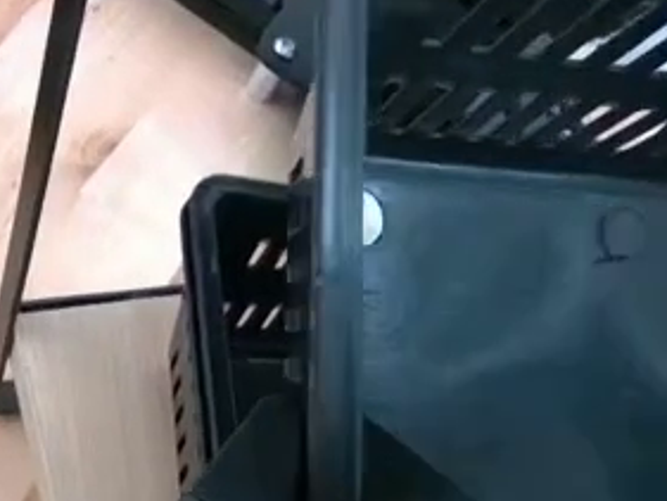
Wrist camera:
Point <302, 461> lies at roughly 82 millimeters from the camera.
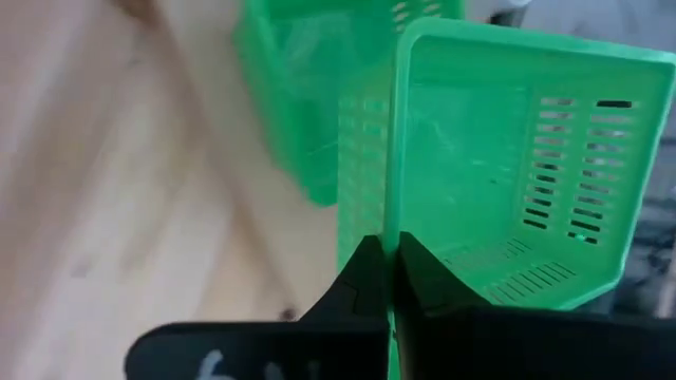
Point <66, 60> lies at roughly 194 millimeters from the camera.
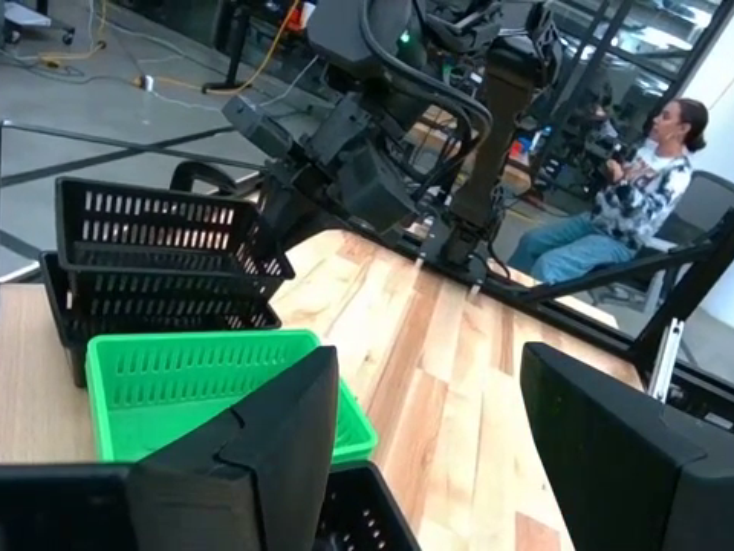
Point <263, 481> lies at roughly 61 millimeters from the camera.
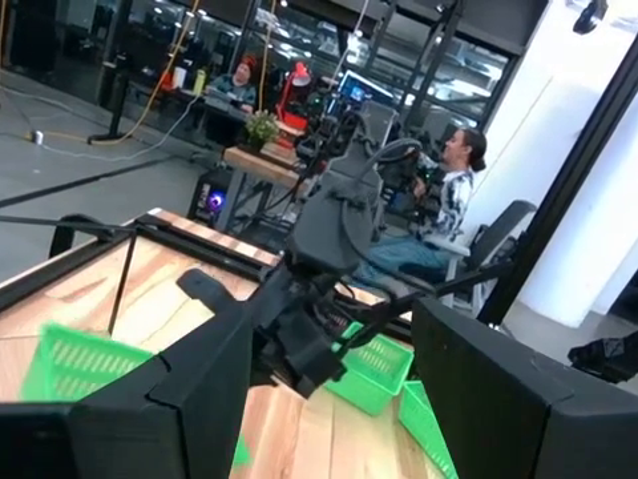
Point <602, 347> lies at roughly 867 millimeters from the camera.
